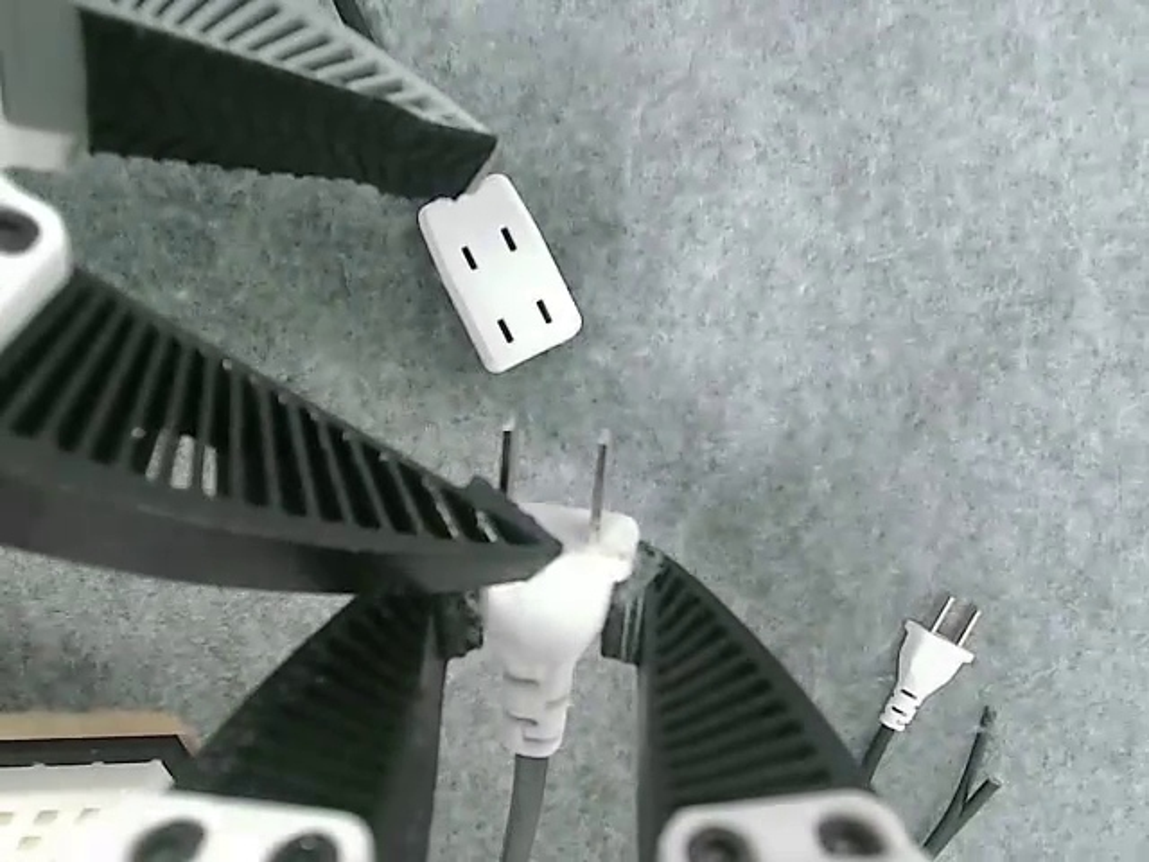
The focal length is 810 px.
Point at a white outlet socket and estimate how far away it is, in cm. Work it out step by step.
Pixel: (499, 270)
Opposite edges: (450, 296), (546, 247)
Apparent size = sqrt((546 - 450)^2 + (296 - 247)^2) = 108 px
Physical size ≈ 3.1 cm
Depth = focal length * physical size / apparent size = 810 * 3.1 / 108 = 23.2 cm
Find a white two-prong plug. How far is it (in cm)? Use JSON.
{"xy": [541, 629], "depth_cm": 12.2}
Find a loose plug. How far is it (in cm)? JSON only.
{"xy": [934, 663], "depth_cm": 29.9}
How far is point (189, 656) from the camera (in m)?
0.25
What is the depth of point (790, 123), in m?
0.27
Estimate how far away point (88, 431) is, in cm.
8.0
